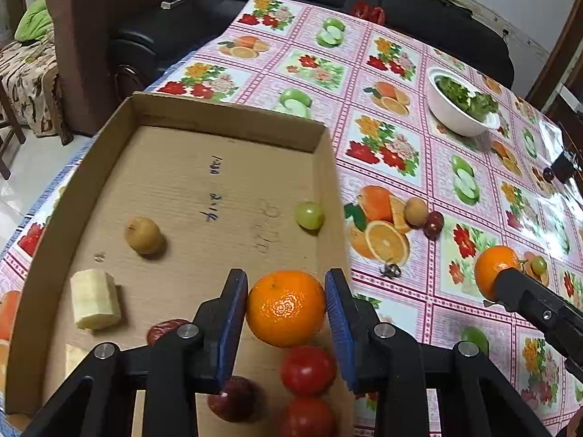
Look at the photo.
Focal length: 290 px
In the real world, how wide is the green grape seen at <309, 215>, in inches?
approx. 1.0 inches
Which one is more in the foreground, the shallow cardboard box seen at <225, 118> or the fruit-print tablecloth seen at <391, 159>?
the shallow cardboard box
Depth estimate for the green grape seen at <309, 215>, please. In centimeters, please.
approx. 22.5 centimeters
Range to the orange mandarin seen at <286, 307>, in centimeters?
approx. 10.8 centimeters
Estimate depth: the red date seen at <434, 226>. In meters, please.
approx. 0.251 meters
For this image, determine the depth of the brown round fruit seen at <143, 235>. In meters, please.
approx. 0.173 meters
